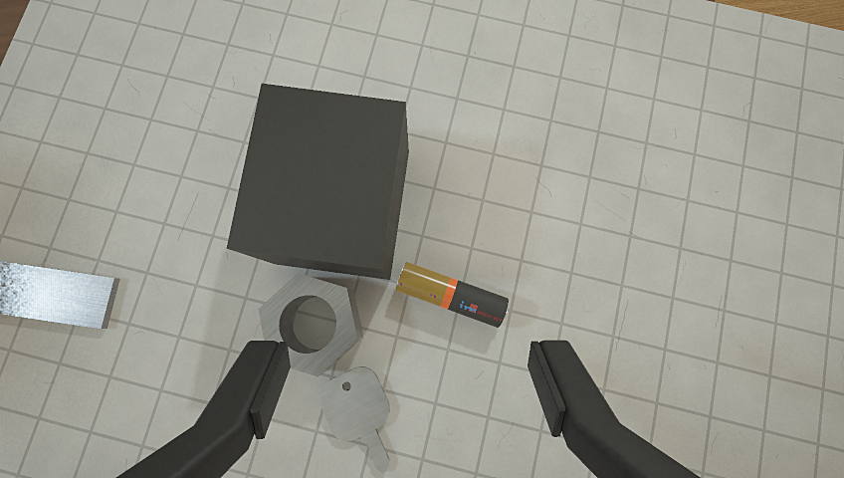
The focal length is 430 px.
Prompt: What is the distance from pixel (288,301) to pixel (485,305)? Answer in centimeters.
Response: 9

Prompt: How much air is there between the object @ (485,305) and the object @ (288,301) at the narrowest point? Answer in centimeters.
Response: 2

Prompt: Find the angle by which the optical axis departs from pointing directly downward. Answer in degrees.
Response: 9

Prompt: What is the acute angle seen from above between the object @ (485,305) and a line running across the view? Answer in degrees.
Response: 20

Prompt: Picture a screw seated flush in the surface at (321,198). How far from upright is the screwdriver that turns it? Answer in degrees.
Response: 0

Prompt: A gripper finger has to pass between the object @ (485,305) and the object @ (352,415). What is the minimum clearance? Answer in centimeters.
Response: 4

